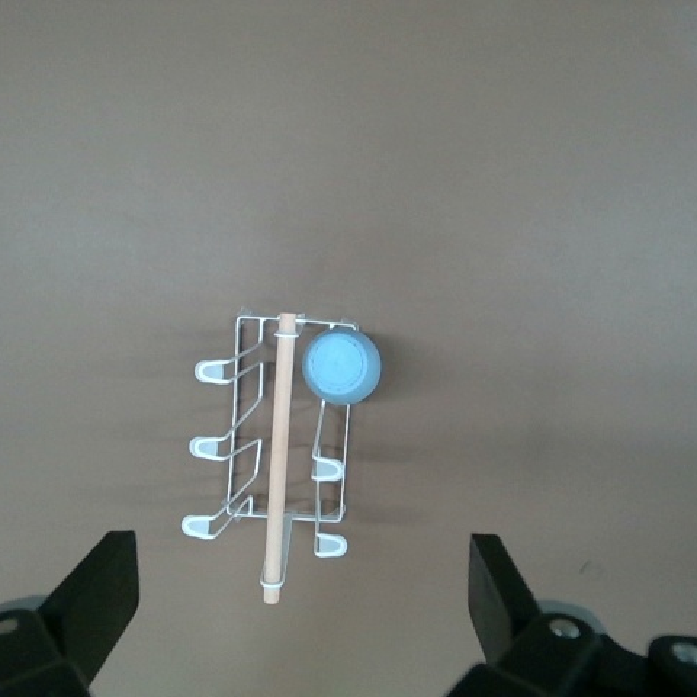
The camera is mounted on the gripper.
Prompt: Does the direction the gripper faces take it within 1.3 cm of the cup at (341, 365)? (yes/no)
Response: No

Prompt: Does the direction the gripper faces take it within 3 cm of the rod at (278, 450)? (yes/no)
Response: No

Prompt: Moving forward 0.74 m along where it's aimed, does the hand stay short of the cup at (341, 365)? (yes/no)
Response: No

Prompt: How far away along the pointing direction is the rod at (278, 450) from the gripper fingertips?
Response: 0.304 m

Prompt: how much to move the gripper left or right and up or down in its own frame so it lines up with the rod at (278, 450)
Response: 0.041 m left, then 0.045 m down

